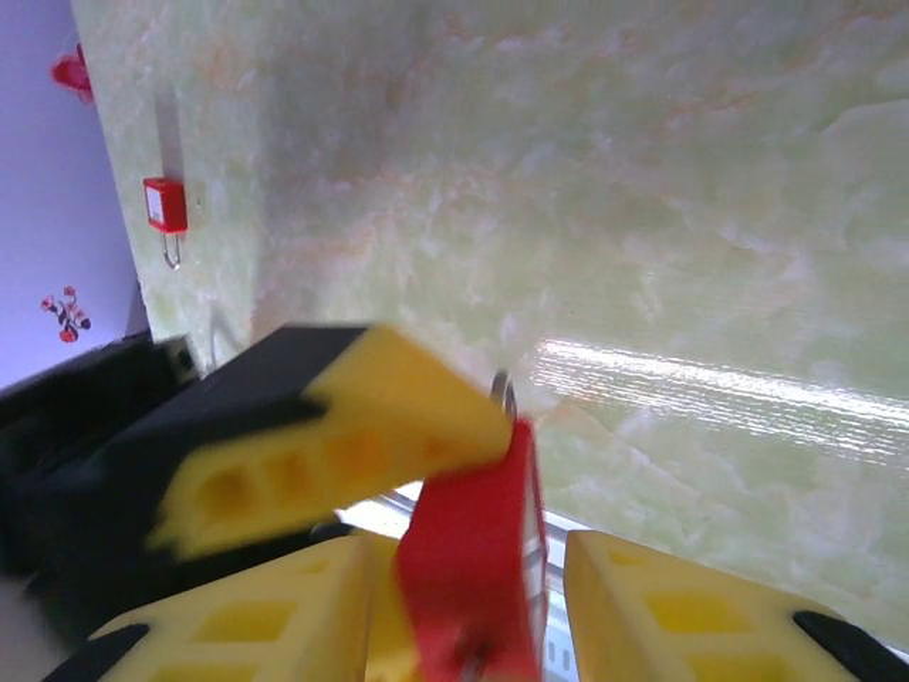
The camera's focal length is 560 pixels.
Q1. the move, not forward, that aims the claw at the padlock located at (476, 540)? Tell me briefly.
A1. The move is 1 mm right and 9 mm up.

